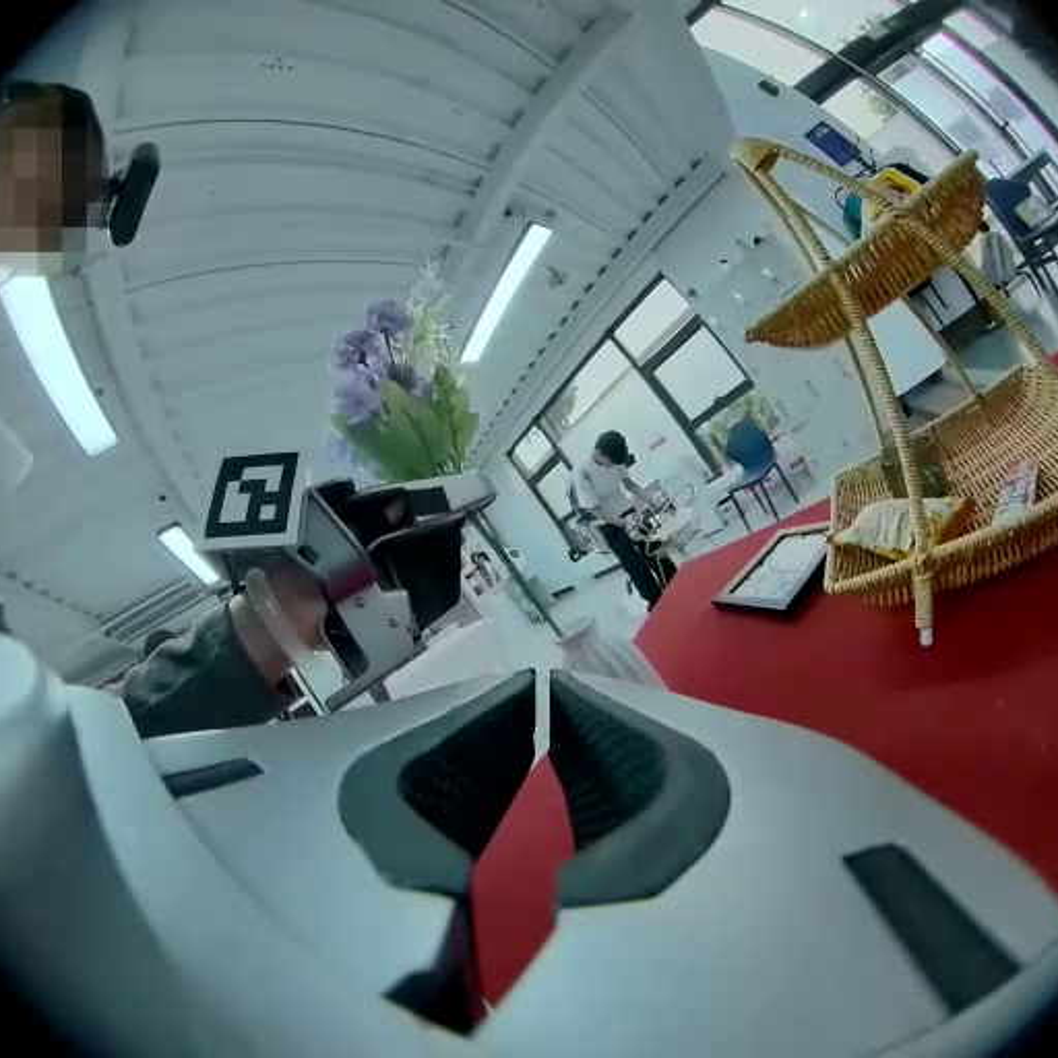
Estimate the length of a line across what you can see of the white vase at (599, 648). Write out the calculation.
Real span ≈ 6.5 cm
Endpoints: (556, 640), (646, 657)
Apparent span = √((646 − 556)² + (657 − 640)²) = 92 px
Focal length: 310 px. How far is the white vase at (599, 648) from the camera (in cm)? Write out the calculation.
Distance = focal length × real span ÷ apparent span = 310 × 6.5 ÷ 92 = 21.9 cm
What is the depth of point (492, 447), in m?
4.813
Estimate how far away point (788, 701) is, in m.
0.163
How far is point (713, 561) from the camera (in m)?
0.480
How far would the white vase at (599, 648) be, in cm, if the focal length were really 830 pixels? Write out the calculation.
Distance = focal length × real span ÷ apparent span = 830 × 6.5 ÷ 92 = 58.6 cm
